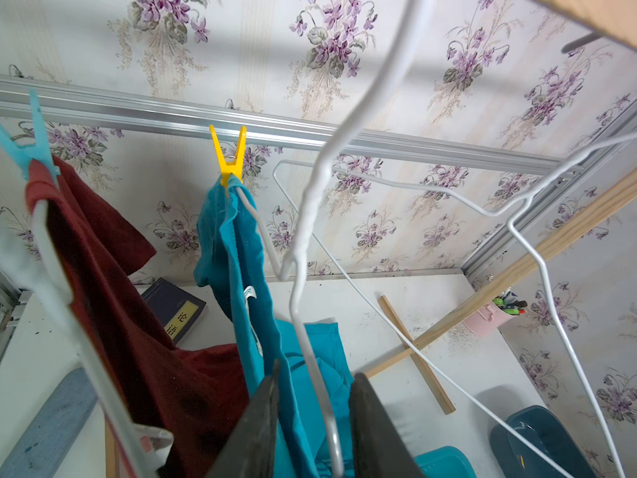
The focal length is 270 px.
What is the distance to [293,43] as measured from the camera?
35.4cm

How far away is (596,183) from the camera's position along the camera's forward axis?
640mm

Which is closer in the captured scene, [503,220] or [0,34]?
[0,34]

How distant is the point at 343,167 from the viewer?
0.53 metres

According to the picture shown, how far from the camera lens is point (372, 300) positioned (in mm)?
725

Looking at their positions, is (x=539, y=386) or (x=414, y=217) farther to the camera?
(x=539, y=386)

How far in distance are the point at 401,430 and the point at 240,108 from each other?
0.63m

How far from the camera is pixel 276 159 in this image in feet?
1.56

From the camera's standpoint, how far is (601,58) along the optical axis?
18.88 inches

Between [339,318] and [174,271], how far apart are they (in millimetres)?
397

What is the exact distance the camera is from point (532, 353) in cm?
77.0

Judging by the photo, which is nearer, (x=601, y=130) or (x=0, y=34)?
(x=0, y=34)

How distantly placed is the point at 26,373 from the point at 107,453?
0.628 feet

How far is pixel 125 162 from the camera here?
409mm

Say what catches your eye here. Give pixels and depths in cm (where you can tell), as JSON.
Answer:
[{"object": "light blue clothespin", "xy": [42, 140]}, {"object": "dark book", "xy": [176, 310], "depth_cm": 54.8}, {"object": "dark red t-shirt", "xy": [124, 290]}]

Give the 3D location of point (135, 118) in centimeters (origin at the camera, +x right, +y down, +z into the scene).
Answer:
(-23.6, -14.5, 34.0)

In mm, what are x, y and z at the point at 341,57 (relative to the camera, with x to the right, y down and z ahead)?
(33, -245, 384)

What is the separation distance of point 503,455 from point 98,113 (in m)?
0.87
